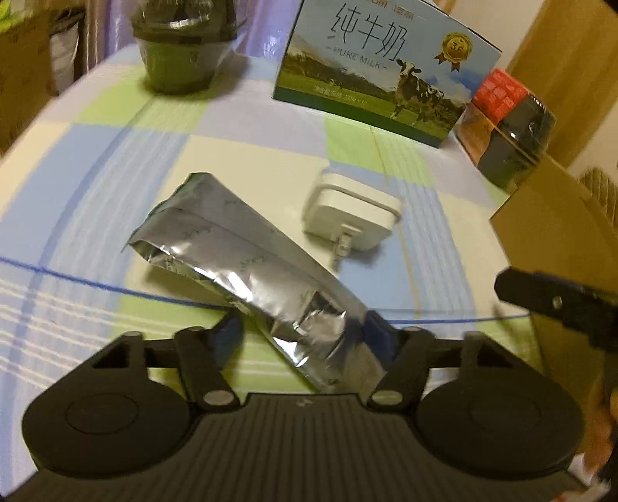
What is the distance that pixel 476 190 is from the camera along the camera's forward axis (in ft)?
1.33

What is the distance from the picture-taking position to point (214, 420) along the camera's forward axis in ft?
0.17

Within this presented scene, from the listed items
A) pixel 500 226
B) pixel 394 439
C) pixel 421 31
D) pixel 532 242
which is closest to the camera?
pixel 394 439

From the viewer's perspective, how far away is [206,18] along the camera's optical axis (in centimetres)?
20.2

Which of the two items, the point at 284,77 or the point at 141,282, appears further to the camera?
the point at 284,77

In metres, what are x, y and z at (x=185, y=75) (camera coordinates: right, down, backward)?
(-0.132, -0.189, -0.260)

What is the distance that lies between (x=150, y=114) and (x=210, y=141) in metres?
0.10

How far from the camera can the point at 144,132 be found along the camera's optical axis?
0.26 metres

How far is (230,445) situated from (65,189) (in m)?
0.27

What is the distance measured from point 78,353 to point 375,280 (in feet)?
0.77

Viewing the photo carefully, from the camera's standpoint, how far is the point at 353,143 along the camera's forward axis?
0.34 metres

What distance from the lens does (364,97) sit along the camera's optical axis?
1.086 ft

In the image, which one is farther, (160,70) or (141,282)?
(160,70)

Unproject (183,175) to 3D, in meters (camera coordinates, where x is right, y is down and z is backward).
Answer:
(-0.111, -0.064, -0.243)

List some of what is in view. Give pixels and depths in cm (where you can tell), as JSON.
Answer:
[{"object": "white plug-in charger", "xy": [352, 216], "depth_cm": 19.7}, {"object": "silver foil pouch", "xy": [240, 247]}]

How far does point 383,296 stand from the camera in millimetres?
230

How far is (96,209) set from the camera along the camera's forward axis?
7.65 inches

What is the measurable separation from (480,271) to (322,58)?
0.31 m
